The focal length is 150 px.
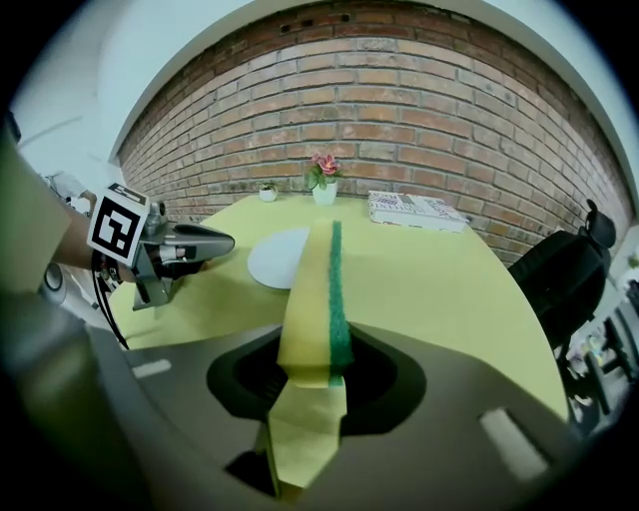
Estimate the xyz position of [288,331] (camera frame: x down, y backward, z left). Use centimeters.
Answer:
(4.8, -8.1, 1.9)

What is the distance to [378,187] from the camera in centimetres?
45.8

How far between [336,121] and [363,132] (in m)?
0.089

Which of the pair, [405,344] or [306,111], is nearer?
[405,344]

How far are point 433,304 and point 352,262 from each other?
0.131 metres

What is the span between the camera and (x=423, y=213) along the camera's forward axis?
308 mm

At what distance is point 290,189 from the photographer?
0.545 m

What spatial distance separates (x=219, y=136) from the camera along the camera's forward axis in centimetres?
46.8

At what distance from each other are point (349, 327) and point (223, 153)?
0.767 m

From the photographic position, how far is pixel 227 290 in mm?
191

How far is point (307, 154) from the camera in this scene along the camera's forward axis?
45.6 centimetres

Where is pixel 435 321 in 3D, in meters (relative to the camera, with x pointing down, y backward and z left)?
(0.084, -0.142, -0.135)

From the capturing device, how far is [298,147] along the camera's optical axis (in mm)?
448

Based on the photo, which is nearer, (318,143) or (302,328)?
(302,328)

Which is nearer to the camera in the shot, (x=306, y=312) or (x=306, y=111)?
(x=306, y=312)

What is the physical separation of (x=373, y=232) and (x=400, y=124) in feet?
1.143

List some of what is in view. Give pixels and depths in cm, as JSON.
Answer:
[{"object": "round white plate", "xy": [279, 256], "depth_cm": 24.5}, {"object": "cloth", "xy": [315, 299], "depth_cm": 9.7}]

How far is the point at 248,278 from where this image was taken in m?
0.211
